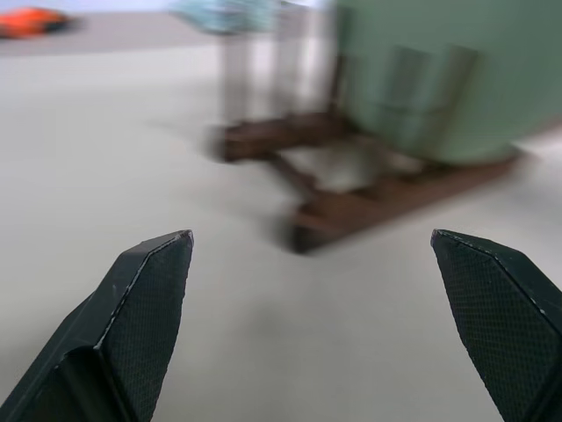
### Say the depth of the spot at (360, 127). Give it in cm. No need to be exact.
It's roughly 26 cm from the lens.

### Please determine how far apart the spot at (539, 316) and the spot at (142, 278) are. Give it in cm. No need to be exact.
Somewhere around 8 cm.

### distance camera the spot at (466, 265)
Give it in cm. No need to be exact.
I'd say 9 cm.

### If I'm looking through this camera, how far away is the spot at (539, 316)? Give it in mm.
I'd estimate 61 mm.

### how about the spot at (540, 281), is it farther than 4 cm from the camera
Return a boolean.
True

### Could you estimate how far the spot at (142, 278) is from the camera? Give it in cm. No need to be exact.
7 cm from the camera.

